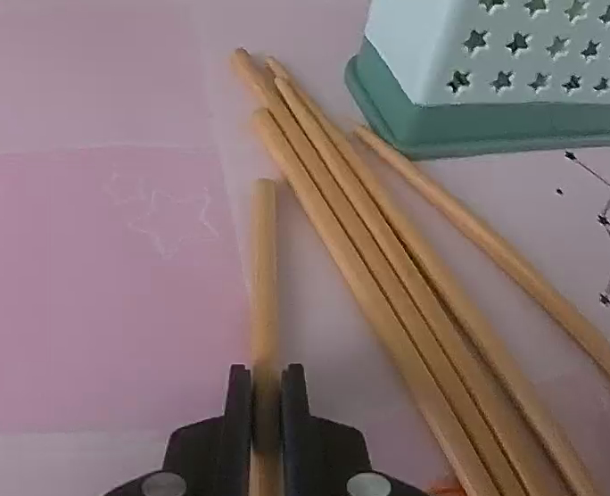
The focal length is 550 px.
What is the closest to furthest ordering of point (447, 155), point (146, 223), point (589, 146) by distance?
1. point (146, 223)
2. point (447, 155)
3. point (589, 146)

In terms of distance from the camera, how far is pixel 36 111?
0.561ft

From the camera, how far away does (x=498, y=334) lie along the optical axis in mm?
152

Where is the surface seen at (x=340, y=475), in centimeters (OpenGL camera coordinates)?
(0.6, -3.7, -8.4)

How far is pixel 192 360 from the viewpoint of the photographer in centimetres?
13.1

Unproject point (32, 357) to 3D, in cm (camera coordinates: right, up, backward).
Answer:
(-6.7, -2.7, -12.2)

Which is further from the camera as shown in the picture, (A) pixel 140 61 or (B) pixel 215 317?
(A) pixel 140 61

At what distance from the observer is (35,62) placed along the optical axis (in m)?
0.186

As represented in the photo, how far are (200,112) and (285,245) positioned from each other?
61 mm

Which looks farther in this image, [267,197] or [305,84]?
[305,84]

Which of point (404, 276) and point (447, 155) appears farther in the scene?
point (447, 155)

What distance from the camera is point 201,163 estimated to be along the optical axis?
0.169 m

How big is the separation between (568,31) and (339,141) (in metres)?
0.089

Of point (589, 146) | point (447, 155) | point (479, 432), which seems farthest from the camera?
point (589, 146)

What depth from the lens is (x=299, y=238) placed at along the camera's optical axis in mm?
159

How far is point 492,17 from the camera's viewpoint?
0.148m

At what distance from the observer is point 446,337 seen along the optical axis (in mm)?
143

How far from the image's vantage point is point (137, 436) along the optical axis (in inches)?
4.61

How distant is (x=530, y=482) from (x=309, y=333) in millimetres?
70

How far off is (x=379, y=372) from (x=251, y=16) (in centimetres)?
16.5

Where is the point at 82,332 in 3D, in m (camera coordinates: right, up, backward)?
(-0.056, -0.021, -0.129)

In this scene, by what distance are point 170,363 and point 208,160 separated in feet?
0.230

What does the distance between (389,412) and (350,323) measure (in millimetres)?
27
